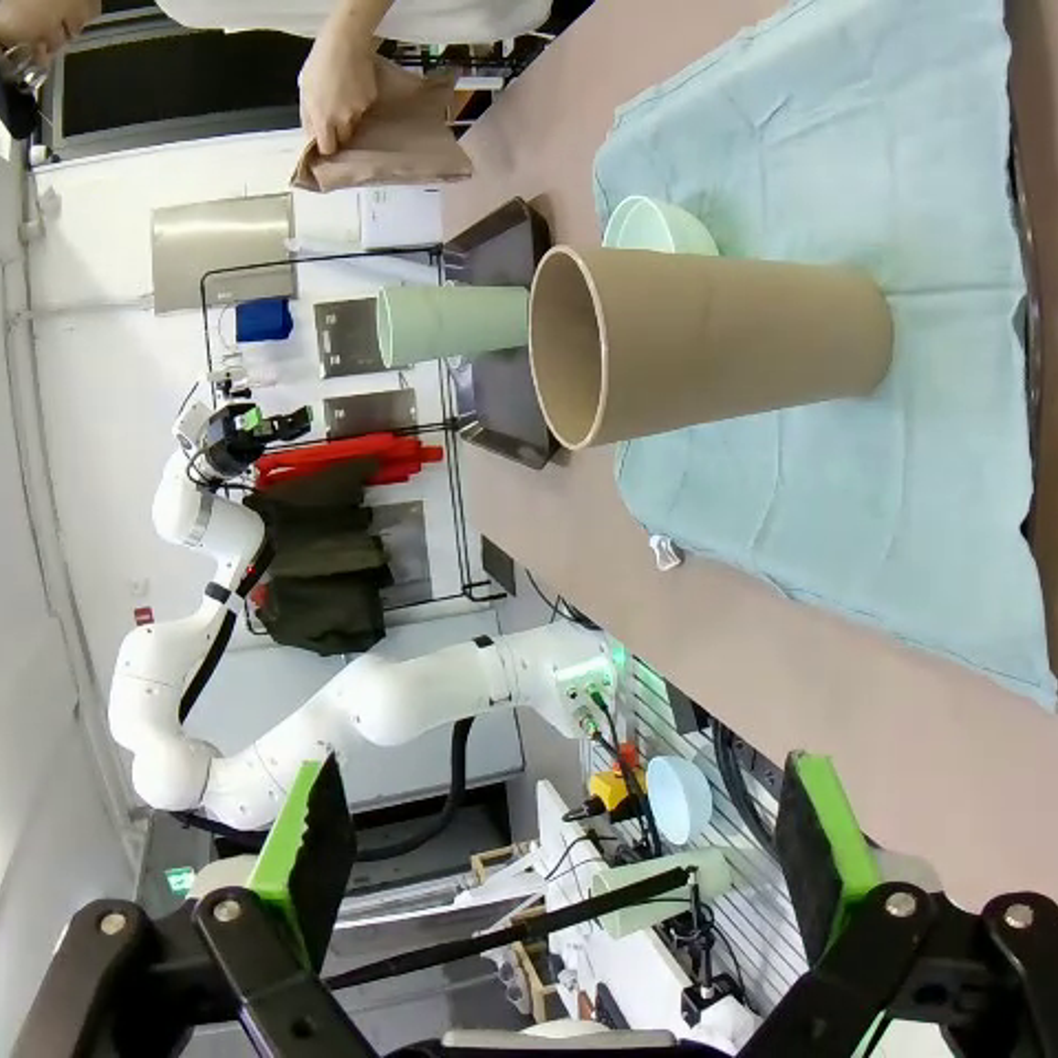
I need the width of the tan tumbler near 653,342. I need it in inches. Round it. 3 in
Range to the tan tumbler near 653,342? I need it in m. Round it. 0.30 m
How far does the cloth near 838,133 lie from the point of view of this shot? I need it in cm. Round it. 34 cm
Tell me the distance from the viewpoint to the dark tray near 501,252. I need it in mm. 882 mm
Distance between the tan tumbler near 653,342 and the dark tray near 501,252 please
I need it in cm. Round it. 65 cm
